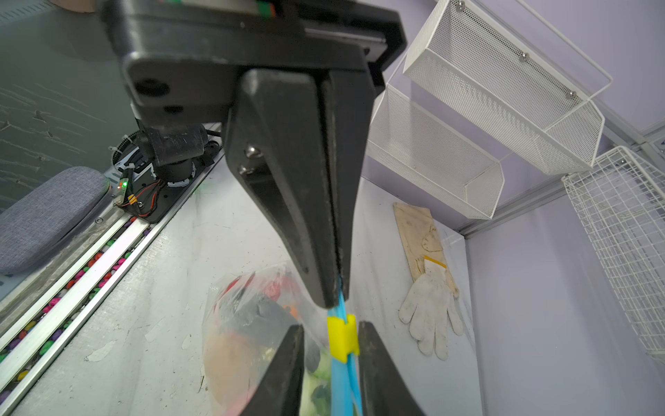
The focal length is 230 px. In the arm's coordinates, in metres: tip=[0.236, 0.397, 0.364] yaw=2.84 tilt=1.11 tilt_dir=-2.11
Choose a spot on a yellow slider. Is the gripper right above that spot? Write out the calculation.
Yellow slider: pixel (342, 336)
Going straight down, the gripper lands at: (325, 334)
Gap right in the image ≈ 0.003 m
Gap up in the image ≈ -0.001 m
Image right, in the arm's axes = (cos(yaw), sin(yaw)) = (cos(2.84), sin(2.84)) = (-0.955, 0.297)
Image up, in the arm's axes = (-sin(yaw), cos(yaw)) = (-0.297, -0.955)
Move = gap right × image right + gap up × image up = 0.003 × (-0.955, 0.297) + (-0.001) × (-0.297, -0.955) = (-0.003, 0.002) m
New position = tip + move = (0.236, 0.397) + (-0.003, 0.002) = (0.233, 0.399) m
Distance to move = √((-0.003)² + 0.002²) = 0.004 m
Lined up (within 0.02 m)? 0.004 < 0.02, so yes
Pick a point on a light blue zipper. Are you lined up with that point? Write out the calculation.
Light blue zipper: pixel (339, 385)
Going straight down, the gripper lands at: (325, 334)
Gap right in the image ≈ 0.004 m
Gap up in the image ≈ -0.016 m
Image right, in the arm's axes = (cos(yaw), sin(yaw)) = (cos(2.84), sin(2.84)) = (-0.955, 0.297)
Image up, in the arm's axes = (-sin(yaw), cos(yaw)) = (-0.297, -0.955)
Move = gap right × image right + gap up × image up = 0.004 × (-0.955, 0.297) + (-0.016) × (-0.297, -0.955) = (0.001, 0.016) m
New position = tip + move = (0.236, 0.397) + (0.001, 0.016) = (0.237, 0.413) m
Distance to move = √(0.001² + 0.016²) = 0.016 m
Lined up (within 0.02 m)? 0.016 < 0.02, so yes
